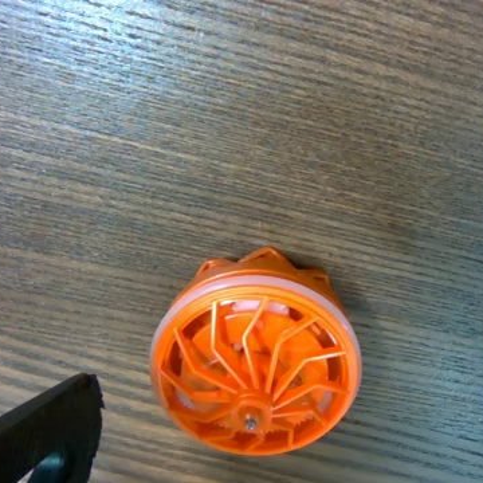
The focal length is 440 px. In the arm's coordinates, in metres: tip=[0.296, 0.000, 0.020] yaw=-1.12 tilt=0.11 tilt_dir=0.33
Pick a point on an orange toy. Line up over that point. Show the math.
Orange toy: at (255, 354)
Going straight down, the gripper lands at: (299, 384)
Offset right in the image ≈ -0.009 m
Offset up in the image ≈ 0.006 m
Image right, in the arm's axes = (cos(yaw), sin(yaw)) = (cos(-1.12), sin(-1.12)) = (0.436, -0.900)
Image up, in the arm's axes = (-sin(yaw), cos(yaw)) = (0.900, 0.436)
Move = offset right × image right + offset up × image up = -0.009 × (0.436, -0.900) + 0.006 × (0.900, 0.436) = (0.001, 0.011) m
Target = tip + move = (0.296, 0.000) + (0.001, 0.011) = (0.297, 0.011) m
Length of the move = √(0.001² + 0.011²) = 0.011 m
Lined up before moving (within 0.02 m)? 0.011 < 0.02, so yes
